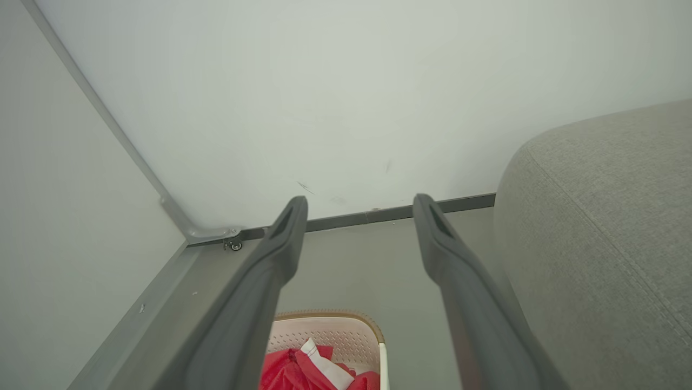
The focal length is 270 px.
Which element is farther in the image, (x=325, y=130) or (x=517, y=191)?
(x=325, y=130)

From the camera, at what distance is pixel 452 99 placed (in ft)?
2.113

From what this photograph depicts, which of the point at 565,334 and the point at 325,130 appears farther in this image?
the point at 325,130

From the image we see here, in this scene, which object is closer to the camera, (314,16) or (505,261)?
(505,261)

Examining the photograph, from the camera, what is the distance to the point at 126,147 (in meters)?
0.836

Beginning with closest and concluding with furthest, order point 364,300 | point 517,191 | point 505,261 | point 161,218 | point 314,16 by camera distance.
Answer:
point 517,191 < point 505,261 < point 314,16 < point 364,300 < point 161,218

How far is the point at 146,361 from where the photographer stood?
0.710 m

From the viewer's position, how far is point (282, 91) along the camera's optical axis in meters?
0.688

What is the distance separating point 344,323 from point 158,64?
2.626 ft

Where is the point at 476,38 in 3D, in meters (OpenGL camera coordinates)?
(0.271, 0.371, -0.560)

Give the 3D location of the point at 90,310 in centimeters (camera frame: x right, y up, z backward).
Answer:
(-66.9, -25.1, -66.0)

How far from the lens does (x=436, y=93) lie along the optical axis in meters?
0.641

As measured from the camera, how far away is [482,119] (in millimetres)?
663

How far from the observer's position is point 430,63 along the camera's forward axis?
602mm

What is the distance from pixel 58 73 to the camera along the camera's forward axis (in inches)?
26.72

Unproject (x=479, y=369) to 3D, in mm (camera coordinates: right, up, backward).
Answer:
(29, -35, -59)

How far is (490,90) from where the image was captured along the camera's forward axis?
620 millimetres

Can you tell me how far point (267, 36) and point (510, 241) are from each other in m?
0.670

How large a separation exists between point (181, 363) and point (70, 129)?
0.996 metres

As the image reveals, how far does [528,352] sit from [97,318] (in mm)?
964

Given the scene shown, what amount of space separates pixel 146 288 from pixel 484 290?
3.351 feet

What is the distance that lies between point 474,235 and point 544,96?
0.377 meters

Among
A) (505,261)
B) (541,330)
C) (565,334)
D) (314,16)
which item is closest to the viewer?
(565,334)
